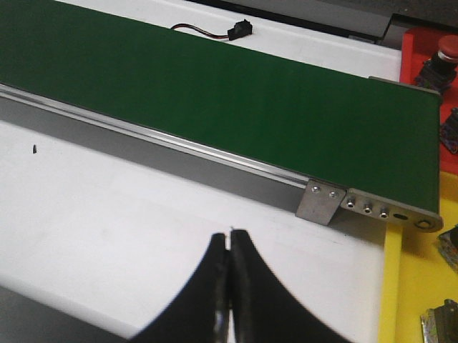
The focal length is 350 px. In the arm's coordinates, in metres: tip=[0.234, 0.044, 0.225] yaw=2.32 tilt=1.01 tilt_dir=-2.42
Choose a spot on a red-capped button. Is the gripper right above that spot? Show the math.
Red-capped button: at (449, 42)
Where the gripper would land: below the picture
Offset right in the picture ≈ 0.263 m
Offset up in the picture ≈ 0.318 m
Picture right, in the arm's axes = (cos(yaw), sin(yaw)) = (cos(2.32), sin(2.32)) = (-0.681, 0.732)
Picture up, in the arm's axes = (-sin(yaw), cos(yaw)) = (-0.732, -0.681)
Move = offset right × picture right + offset up × picture up = 0.263 × (-0.681, 0.732) + 0.318 × (-0.732, -0.681) = (-0.412, -0.024) m
Goal = tip + move = (0.234, 0.044) + (-0.412, -0.024) = (-0.178, 0.020) m
Length of the move = √((-0.412)² + (-0.024)²) = 0.413 m
Lined up (within 0.02 m)? 0.413 ≥ 0.02, so no
